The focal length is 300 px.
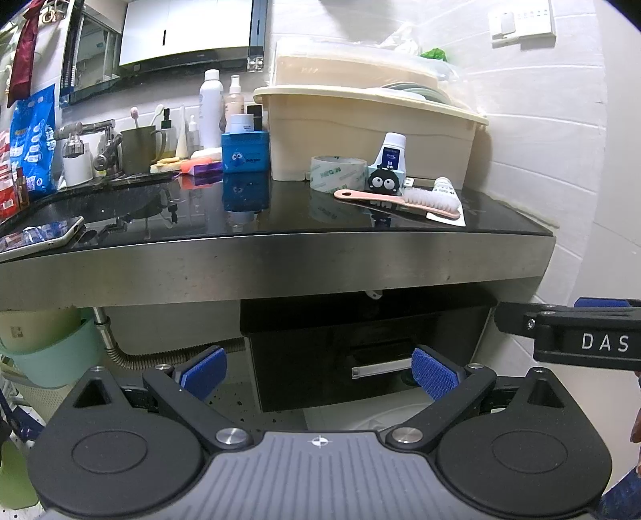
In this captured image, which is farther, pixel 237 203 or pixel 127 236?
pixel 237 203

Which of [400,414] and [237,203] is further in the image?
[400,414]

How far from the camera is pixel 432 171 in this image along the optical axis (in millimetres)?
506

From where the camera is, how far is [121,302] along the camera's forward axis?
0.27 meters

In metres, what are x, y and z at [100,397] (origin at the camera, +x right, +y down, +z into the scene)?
(-0.075, 0.041, 0.074)

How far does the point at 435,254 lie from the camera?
32.5 cm

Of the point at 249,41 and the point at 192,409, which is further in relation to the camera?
the point at 249,41

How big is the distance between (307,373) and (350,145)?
0.38 meters

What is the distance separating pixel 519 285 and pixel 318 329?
37.0 centimetres

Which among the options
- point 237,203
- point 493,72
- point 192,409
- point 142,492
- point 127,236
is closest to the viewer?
point 142,492

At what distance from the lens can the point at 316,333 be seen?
43.6cm

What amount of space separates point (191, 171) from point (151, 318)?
433mm

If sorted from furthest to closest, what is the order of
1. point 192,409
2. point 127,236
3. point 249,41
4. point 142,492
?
point 249,41 > point 127,236 > point 192,409 > point 142,492

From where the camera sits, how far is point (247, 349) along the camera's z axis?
0.43 meters

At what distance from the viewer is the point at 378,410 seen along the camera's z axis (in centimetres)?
58.1

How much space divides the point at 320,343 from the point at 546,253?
1.277ft

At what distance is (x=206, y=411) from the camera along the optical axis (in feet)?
0.22

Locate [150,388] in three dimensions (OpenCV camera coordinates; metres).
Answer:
(-0.054, 0.035, 0.078)

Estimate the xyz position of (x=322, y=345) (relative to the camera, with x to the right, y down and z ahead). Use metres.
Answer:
(0.001, 0.103, 0.446)

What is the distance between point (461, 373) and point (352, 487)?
2.76 inches

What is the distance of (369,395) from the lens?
1.726ft

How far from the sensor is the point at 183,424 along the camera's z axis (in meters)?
0.07

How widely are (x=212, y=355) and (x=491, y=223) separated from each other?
1.243ft
